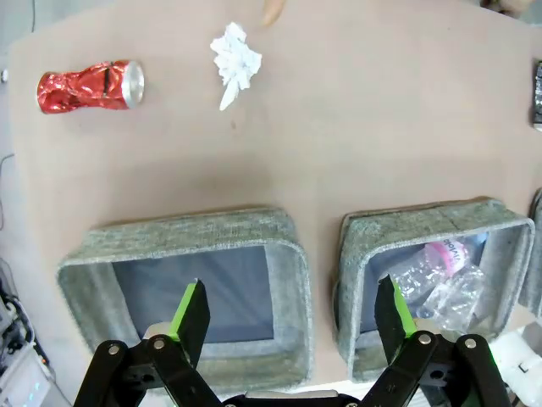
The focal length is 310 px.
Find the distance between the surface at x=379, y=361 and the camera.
About 0.376 metres from the camera.
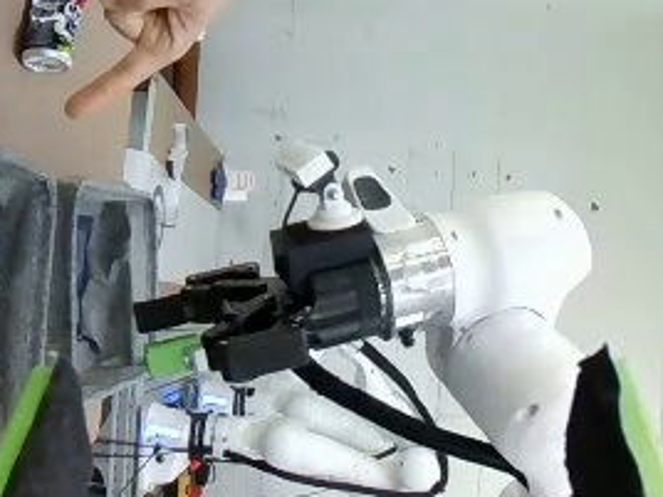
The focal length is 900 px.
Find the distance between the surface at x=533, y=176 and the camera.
About 3.819 metres from the camera.
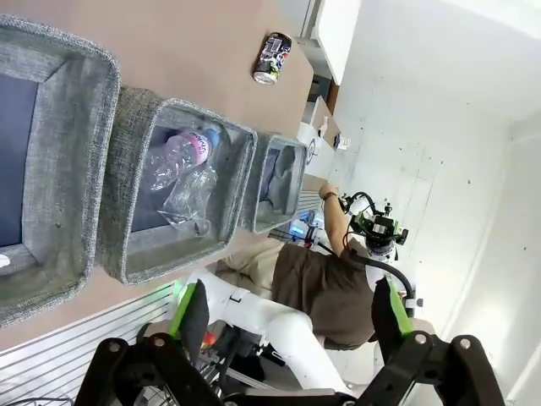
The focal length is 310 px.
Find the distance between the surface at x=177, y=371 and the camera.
About 0.081 metres from the camera.
